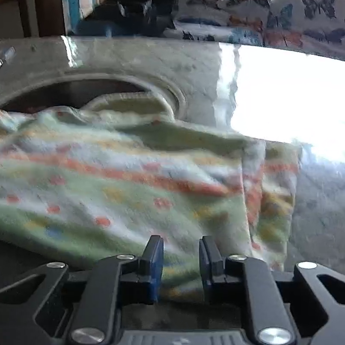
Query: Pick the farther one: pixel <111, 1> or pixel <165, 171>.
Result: Pixel <111, 1>
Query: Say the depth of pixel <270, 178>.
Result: 23.4 centimetres
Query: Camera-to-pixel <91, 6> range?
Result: 340.7 centimetres
